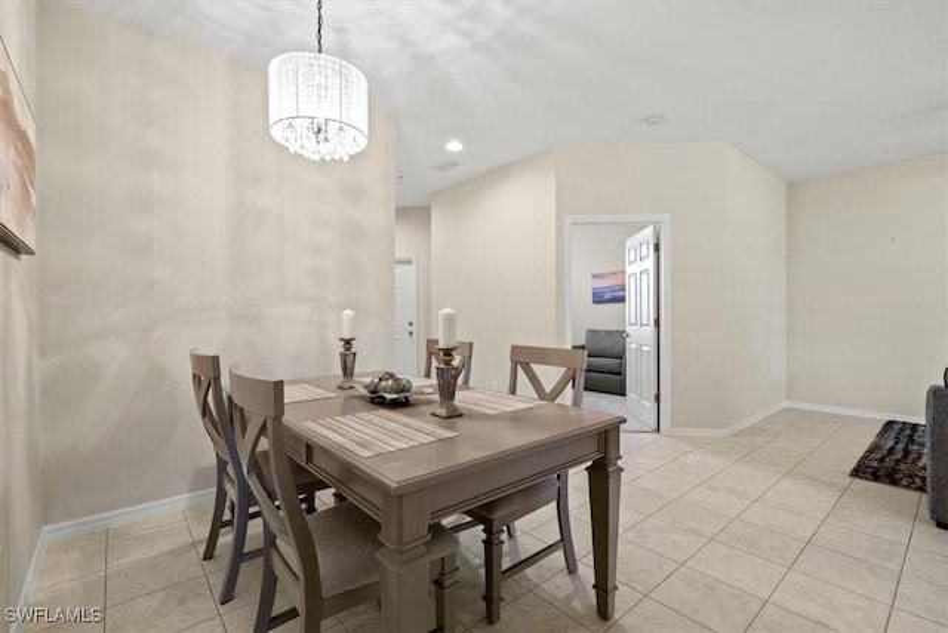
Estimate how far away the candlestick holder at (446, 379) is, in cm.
160.8
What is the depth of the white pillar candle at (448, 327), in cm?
150.3
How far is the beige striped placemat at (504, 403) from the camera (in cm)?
187.4
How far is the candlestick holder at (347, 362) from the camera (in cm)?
223.0
